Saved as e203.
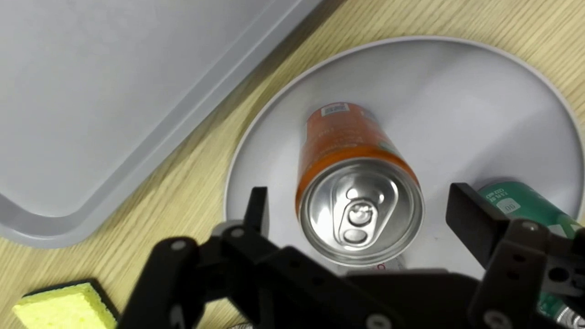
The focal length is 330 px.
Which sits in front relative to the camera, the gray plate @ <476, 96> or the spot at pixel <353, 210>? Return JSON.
{"value": "spot at pixel <353, 210>"}
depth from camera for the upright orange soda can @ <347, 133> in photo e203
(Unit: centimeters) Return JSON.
{"value_cm": 16.3}
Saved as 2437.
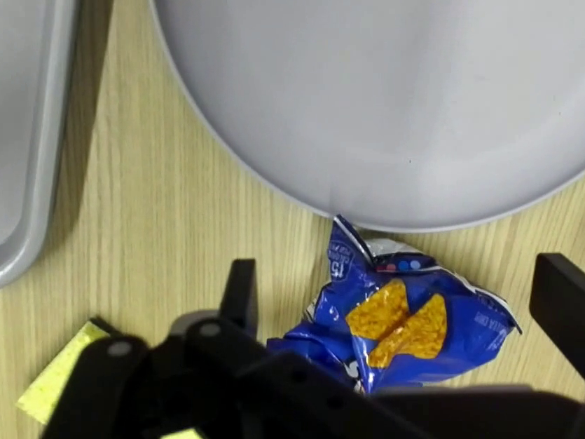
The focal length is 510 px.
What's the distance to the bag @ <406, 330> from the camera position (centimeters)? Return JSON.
{"value_cm": 24.5}
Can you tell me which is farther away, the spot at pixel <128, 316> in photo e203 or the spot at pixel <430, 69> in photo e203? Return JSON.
{"value": "spot at pixel <430, 69> in photo e203"}
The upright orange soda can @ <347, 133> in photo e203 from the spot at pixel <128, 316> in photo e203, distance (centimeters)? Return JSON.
{"value_cm": 11.8}
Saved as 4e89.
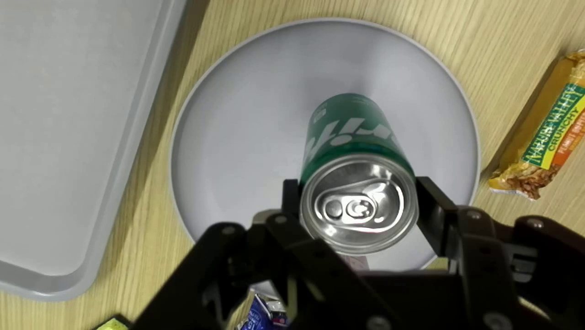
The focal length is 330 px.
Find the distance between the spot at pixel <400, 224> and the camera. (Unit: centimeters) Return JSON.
{"value_cm": 15.1}
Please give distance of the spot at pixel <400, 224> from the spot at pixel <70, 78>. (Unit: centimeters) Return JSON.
{"value_cm": 27.2}
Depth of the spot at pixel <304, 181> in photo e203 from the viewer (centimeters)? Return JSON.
{"value_cm": 14.7}
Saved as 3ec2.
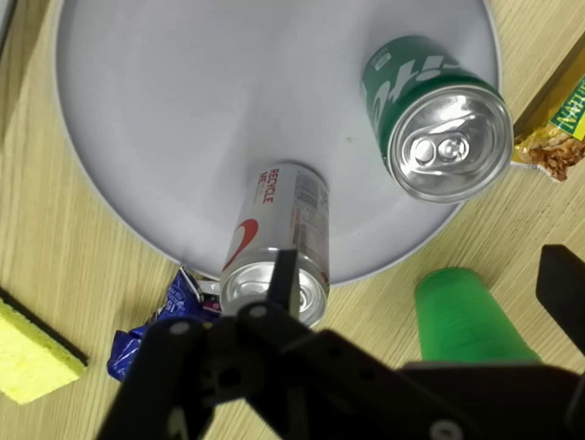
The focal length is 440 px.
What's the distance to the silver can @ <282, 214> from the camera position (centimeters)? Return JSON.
{"value_cm": 24.4}
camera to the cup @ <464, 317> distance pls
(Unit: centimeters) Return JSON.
{"value_cm": 29.2}
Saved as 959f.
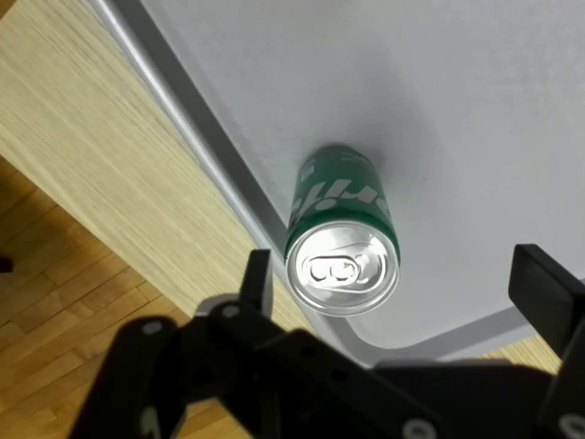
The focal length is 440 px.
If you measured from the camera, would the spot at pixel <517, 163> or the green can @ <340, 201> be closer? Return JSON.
{"value": "green can @ <340, 201>"}
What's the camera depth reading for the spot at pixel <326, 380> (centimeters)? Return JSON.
{"value_cm": 8.1}
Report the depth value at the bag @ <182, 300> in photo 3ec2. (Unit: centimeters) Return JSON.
{"value_cm": 32.0}
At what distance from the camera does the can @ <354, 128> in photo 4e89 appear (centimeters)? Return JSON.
{"value_cm": 16.7}
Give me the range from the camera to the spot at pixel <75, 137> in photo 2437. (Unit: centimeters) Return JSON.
{"value_cm": 27.6}
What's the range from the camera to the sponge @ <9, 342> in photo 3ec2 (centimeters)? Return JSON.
{"value_cm": 37.8}
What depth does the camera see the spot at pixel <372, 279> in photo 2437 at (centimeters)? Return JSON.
{"value_cm": 24.8}
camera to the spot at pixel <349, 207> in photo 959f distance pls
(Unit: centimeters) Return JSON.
{"value_cm": 20.4}
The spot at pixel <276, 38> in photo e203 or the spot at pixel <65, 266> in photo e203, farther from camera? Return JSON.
{"value": "spot at pixel <65, 266> in photo e203"}
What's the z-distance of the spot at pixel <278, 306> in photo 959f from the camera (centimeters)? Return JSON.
{"value_cm": 35.1}
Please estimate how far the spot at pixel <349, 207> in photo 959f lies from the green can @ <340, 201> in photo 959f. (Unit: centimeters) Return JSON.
{"value_cm": 0.7}
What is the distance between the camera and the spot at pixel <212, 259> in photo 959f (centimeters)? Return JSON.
{"value_cm": 33.6}
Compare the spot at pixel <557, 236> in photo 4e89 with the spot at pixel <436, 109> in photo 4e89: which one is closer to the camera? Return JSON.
{"value": "spot at pixel <557, 236> in photo 4e89"}
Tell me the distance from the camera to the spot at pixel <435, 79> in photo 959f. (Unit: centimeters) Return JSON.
{"value_cm": 26.8}
